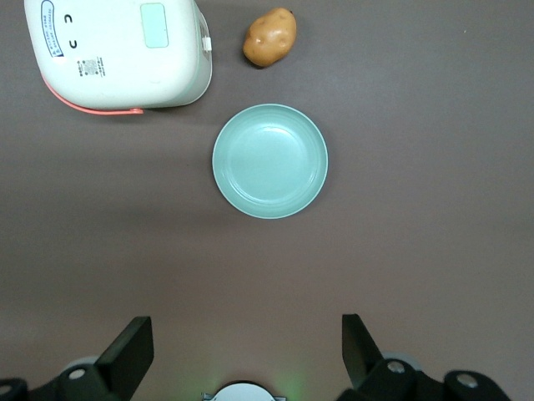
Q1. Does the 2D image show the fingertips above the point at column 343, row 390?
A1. yes

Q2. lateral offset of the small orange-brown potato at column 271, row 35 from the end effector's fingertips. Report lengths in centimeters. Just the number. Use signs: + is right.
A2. 0.9

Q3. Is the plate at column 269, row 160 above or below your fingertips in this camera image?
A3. above

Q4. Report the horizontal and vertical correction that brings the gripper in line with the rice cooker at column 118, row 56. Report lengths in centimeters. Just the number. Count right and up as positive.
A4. -16.3, 18.8

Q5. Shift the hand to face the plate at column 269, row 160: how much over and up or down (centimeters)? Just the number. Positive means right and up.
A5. 0.6, 7.0

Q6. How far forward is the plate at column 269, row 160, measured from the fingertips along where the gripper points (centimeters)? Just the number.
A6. 42.4

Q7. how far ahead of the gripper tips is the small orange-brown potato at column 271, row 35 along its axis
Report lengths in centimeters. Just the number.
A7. 35.4

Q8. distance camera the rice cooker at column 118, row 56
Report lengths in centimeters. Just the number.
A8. 35.9

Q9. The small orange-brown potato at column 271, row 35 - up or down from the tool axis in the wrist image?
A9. up

